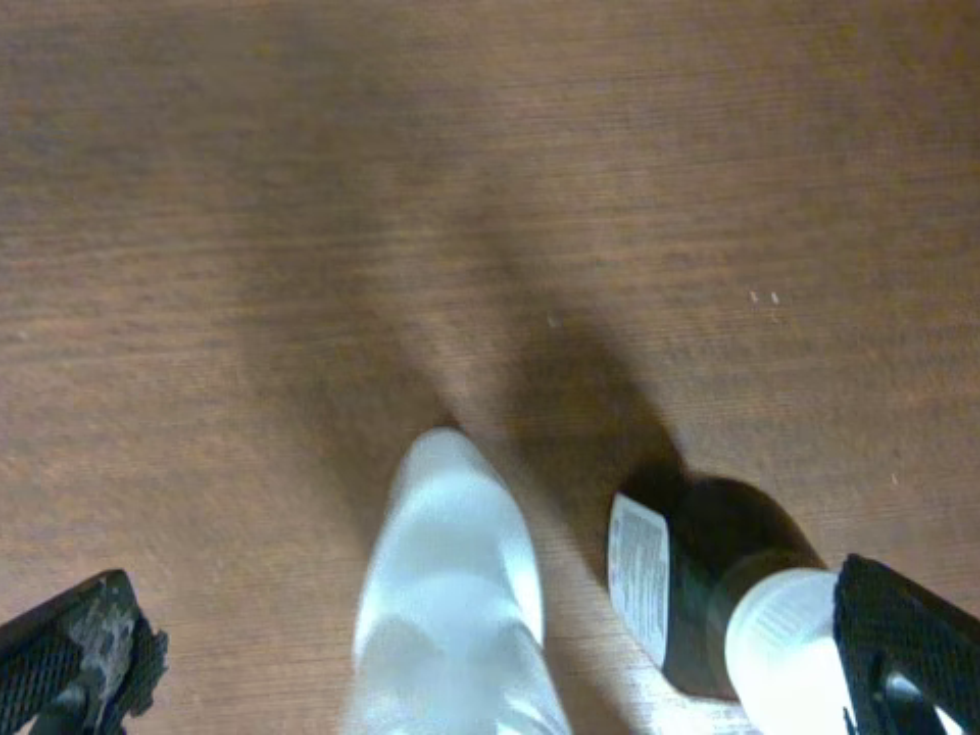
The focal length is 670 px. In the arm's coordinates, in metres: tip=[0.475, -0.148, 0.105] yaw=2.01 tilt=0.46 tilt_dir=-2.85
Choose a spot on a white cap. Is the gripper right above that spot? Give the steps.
White cap: at (780, 650)
Going straight down, the gripper lands at: (435, 484)
Offset right in the picture ≈ 0.058 m
Offset up in the picture ≈ -0.014 m
Picture right, in the arm's axes = (cos(yaw), sin(yaw)) = (cos(2.01), sin(2.01)) = (-0.425, 0.905)
Picture up, in the arm's axes = (-sin(yaw), cos(yaw)) = (-0.905, -0.425)
Move = offset right * picture right + offset up * picture up = 0.058 * (-0.425, 0.905) + (-0.014) * (-0.905, -0.425) = (-0.012, 0.058) m
Goal = tip + move = (0.475, -0.148) + (-0.012, 0.058) = (0.463, -0.090) m
Length of the move = sqrt((-0.012)^2 + 0.058^2) = 0.059 m
Lined up (within 0.02 m)? 0.059 >= 0.02, so no
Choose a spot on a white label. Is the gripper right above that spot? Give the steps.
White label: at (640, 531)
Going straight down, the gripper lands at: (435, 484)
Offset right in the picture ≈ 0.055 m
Offset up in the picture ≈ -0.008 m
Picture right, in the arm's axes = (cos(yaw), sin(yaw)) = (cos(2.01), sin(2.01)) = (-0.425, 0.905)
Picture up, in the arm's axes = (-sin(yaw), cos(yaw)) = (-0.905, -0.425)
Move = offset right * picture right + offset up * picture up = 0.055 * (-0.425, 0.905) + (-0.008) * (-0.905, -0.425) = (-0.016, 0.053) m
Goal = tip + move = (0.475, -0.148) + (-0.016, 0.053) = (0.459, -0.095) m
Length of the move = sqrt((-0.016)^2 + 0.053^2) = 0.055 m
Lined up (within 0.02 m)? 0.055 >= 0.02, so no
